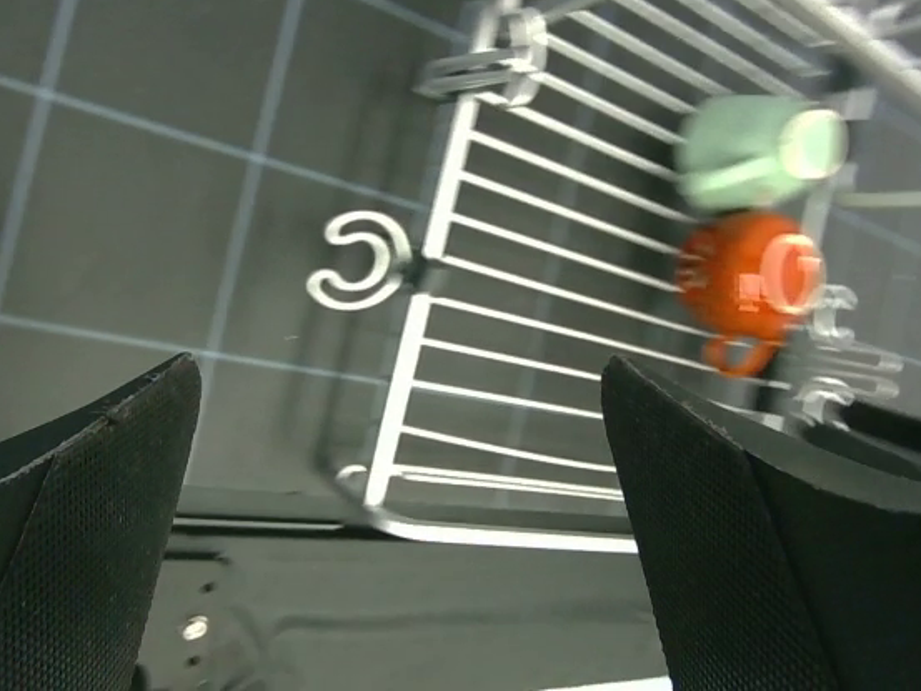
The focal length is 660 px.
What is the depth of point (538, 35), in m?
0.288
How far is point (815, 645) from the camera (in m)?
0.074
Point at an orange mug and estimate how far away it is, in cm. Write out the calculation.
Location: (748, 267)
Endpoints: (705, 327), (793, 222)
Size in the image = √((793 - 705)² + (327 - 222)²) = 137 px
Actual size ≈ 8.3 cm
Distance from the camera = focal length × actual size / size in the image = 660 × 8.3 / 137 = 40.0 cm
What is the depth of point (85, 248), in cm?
31.9
